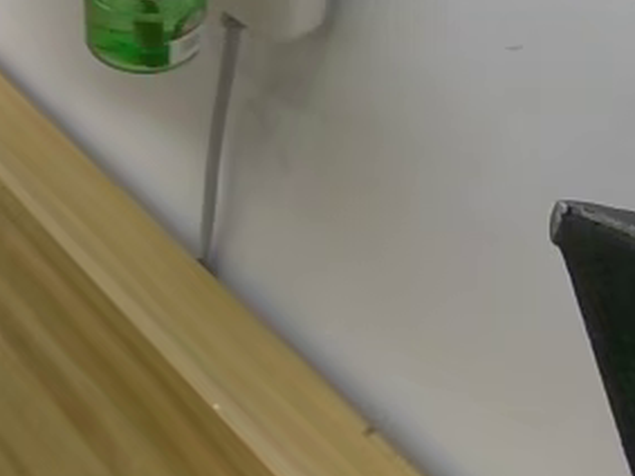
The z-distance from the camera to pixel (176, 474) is 37.2 centimeters.
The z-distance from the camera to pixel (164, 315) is 42.2 centimeters.
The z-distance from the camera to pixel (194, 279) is 43.6 centimeters.
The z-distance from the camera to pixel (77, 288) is 42.2 centimeters.
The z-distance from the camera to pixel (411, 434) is 42.8 centimeters.
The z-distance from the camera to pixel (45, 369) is 39.0 centimeters.
